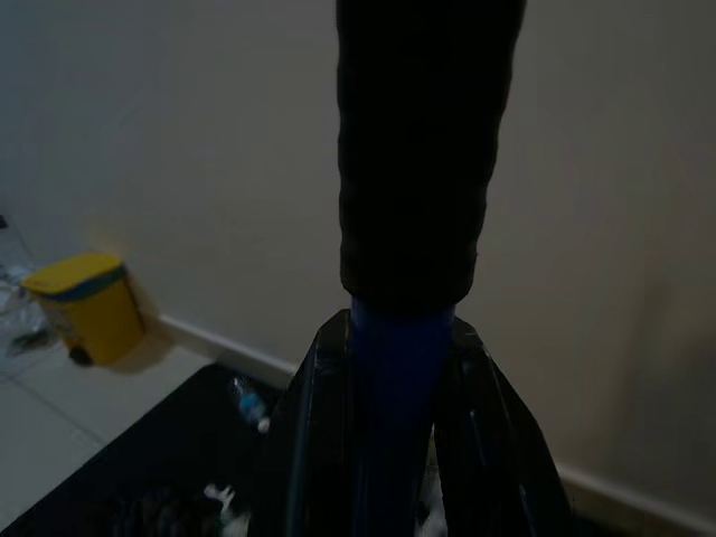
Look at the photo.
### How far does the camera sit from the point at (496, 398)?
about 0.073 m

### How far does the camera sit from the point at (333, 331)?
about 0.085 m

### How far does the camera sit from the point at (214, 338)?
about 1.077 m

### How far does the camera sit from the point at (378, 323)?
about 0.071 m

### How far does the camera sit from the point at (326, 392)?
about 0.072 m

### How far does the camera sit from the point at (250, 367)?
about 1.050 m

